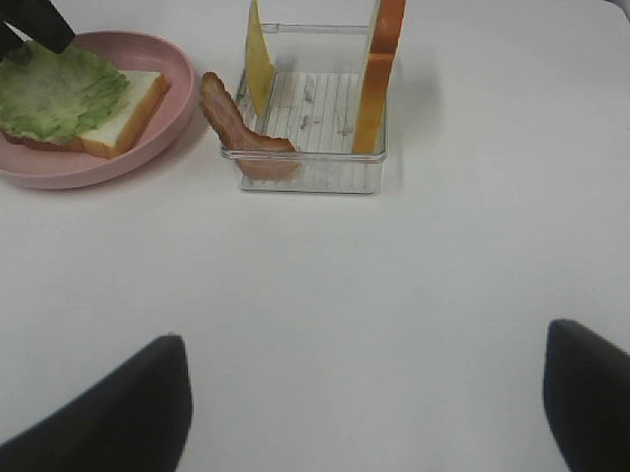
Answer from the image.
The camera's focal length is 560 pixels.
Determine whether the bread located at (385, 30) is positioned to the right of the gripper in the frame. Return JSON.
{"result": true}
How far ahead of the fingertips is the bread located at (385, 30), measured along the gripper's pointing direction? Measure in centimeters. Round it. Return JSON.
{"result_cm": 34}
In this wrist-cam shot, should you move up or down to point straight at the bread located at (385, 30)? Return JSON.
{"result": "up"}
